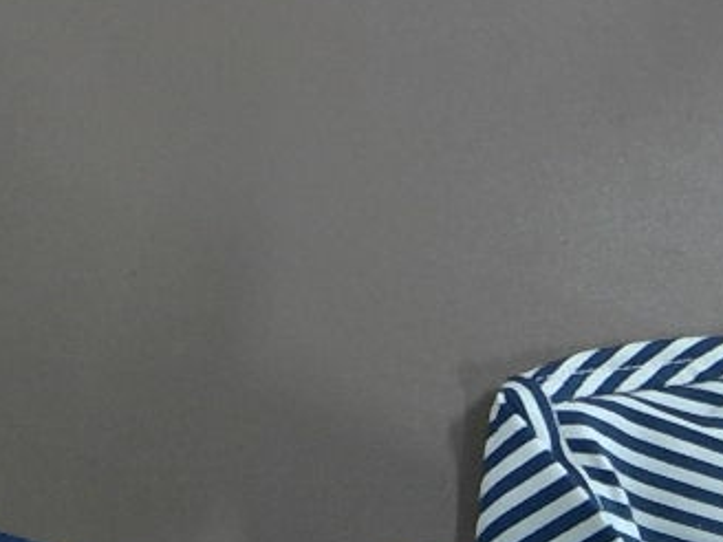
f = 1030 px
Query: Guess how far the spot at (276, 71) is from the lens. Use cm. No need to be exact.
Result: I'd estimate 25 centimeters.
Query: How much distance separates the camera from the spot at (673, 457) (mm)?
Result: Looks like 244 millimeters.
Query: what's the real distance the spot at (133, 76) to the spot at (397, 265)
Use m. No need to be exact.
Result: My estimate is 0.08 meters.
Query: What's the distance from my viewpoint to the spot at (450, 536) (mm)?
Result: 231 millimeters.
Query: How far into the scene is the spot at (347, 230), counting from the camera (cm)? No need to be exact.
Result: The depth is 25 centimeters.
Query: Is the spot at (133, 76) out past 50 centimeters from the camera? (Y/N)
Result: N
